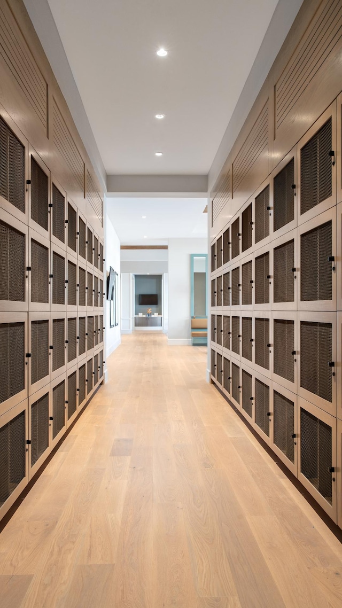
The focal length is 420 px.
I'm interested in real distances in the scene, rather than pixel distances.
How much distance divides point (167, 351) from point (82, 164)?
6.48 metres

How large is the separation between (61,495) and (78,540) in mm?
509

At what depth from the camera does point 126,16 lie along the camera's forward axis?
8.99ft

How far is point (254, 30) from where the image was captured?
290 centimetres

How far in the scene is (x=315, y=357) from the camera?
2084mm

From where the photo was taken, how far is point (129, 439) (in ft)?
10.9

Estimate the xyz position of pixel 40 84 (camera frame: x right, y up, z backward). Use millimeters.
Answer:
(-808, 1361, -2588)

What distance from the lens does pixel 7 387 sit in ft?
6.54

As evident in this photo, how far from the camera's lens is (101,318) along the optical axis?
5.55m

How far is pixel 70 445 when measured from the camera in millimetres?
3182

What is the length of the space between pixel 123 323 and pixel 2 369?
15175mm

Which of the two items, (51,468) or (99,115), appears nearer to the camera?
(51,468)

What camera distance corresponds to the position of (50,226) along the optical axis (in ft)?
9.21

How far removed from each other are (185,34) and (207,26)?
0.57 ft

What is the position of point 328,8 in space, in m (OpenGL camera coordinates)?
(0.71, 1.34, -1.89)

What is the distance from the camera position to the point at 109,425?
3727 mm

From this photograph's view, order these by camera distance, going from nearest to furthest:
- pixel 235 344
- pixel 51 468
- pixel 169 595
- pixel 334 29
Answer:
pixel 169 595, pixel 334 29, pixel 51 468, pixel 235 344

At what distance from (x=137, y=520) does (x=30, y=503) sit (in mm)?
615

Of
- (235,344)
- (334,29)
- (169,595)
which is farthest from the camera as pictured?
(235,344)

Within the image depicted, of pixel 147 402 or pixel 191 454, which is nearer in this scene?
pixel 191 454

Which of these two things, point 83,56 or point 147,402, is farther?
point 147,402

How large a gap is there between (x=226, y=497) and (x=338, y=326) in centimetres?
117

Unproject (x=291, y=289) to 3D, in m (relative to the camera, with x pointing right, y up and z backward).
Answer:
(0.70, 0.09, -2.44)
